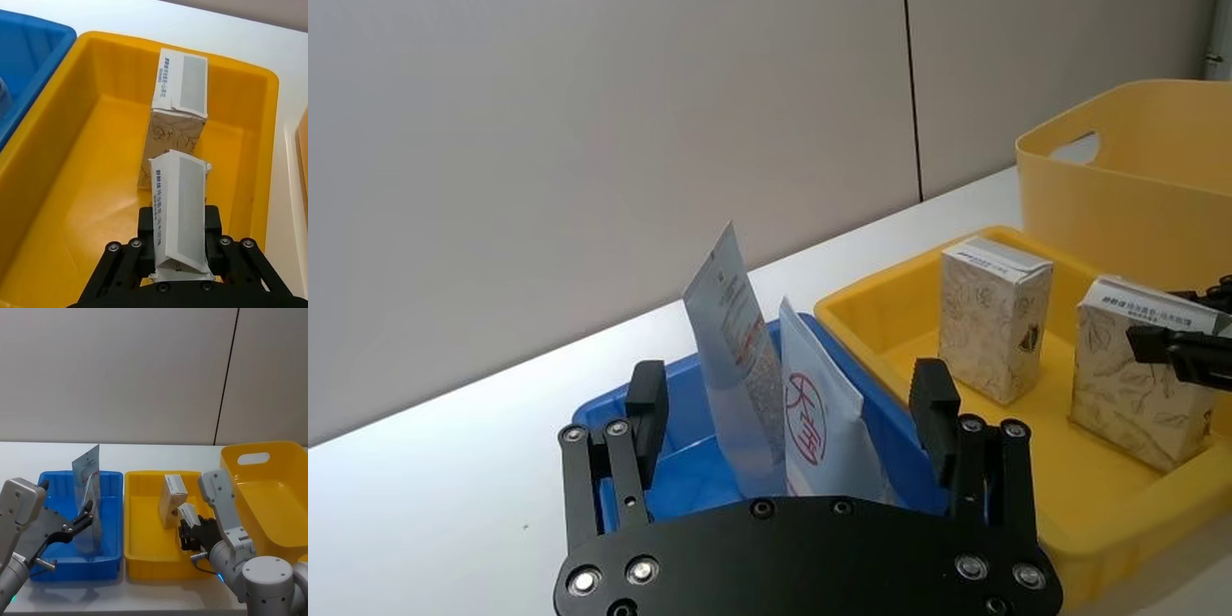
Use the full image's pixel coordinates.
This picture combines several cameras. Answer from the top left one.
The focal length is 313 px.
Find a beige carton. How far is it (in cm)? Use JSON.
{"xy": [180, 205], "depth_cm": 15.3}
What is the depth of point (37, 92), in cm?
23.6
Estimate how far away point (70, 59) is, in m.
0.255
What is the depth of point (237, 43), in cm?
38.9
